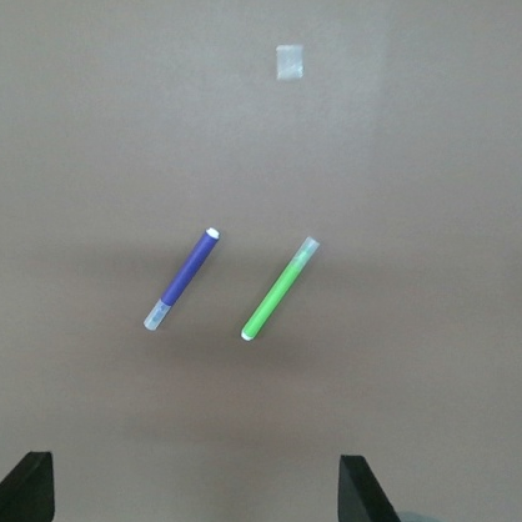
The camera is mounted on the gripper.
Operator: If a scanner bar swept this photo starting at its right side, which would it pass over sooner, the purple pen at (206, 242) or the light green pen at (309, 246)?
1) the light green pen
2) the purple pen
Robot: 1
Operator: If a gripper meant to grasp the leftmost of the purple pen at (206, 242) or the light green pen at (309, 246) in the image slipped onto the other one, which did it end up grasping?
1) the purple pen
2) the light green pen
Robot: 2
